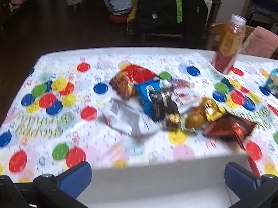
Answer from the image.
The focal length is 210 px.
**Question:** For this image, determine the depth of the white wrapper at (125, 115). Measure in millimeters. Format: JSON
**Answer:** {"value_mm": 425}

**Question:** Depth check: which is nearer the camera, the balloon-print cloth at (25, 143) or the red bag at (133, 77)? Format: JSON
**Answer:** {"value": "balloon-print cloth"}

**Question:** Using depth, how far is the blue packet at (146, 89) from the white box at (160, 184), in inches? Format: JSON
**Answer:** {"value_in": 9}

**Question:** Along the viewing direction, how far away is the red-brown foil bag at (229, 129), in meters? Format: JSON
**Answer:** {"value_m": 0.41}

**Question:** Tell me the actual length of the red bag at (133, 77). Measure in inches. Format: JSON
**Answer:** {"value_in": 3}

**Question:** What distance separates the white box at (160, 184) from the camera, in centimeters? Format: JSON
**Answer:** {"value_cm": 30}

